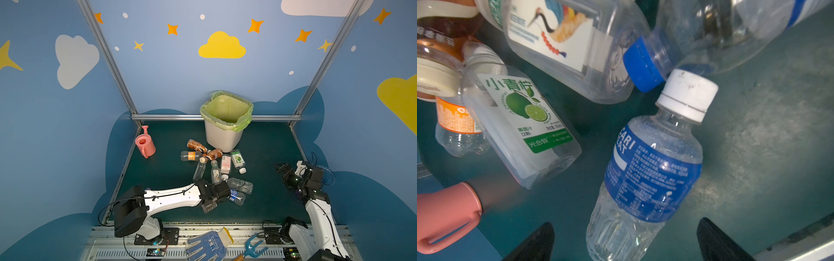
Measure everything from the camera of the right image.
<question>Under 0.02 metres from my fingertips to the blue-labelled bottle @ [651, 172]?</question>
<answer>No</answer>
